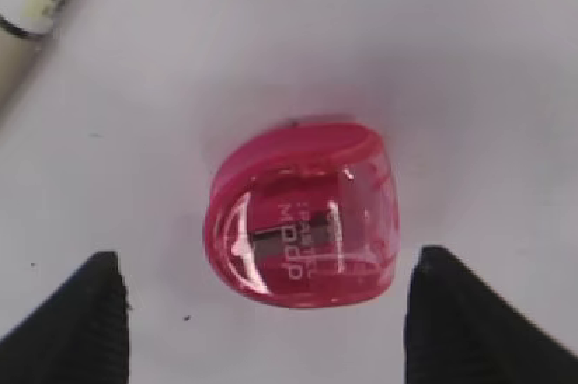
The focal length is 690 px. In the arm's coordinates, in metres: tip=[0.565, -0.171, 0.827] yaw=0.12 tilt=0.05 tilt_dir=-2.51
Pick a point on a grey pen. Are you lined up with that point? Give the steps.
Grey pen: pixel (6, 42)
Where the gripper would land: (264, 209)
Offset right in the picture ≈ -0.051 m
Offset up in the picture ≈ 0.030 m
Picture right, in the arm's axes = (cos(yaw), sin(yaw)) = (cos(0.12), sin(0.12)) = (0.993, 0.120)
Picture up, in the arm's axes = (-sin(yaw), cos(yaw)) = (-0.120, 0.993)
Move = offset right × picture right + offset up × picture up = -0.051 × (0.993, 0.120) + 0.030 × (-0.120, 0.993) = (-0.054, 0.024) m
Target = tip + move = (0.565, -0.171) + (-0.054, 0.024) = (0.511, -0.147) m
Length of the move = √((-0.054)² + 0.024²) = 0.059 m
Lined up (within 0.02 m)? 0.059 ≥ 0.02, so no
